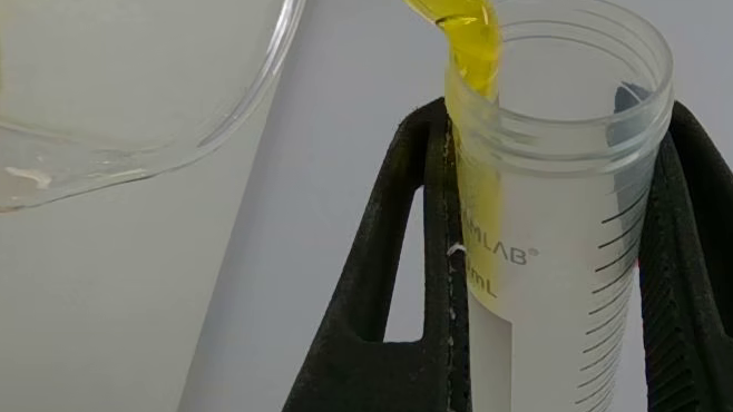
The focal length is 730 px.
The distance between the lens and the spot at pixel (410,353) is 11 cm.
The distance between the lens and the spot at pixel (348,140) is 38 cm.
The distance between the lens and the spot at pixel (663,224) is 13 cm.
The distance between the lens and the spot at pixel (157,120) is 29 cm.
The distance between the lens and the spot at pixel (57,267) is 26 cm.
The distance between the lens and the spot at pixel (363,22) is 39 cm.
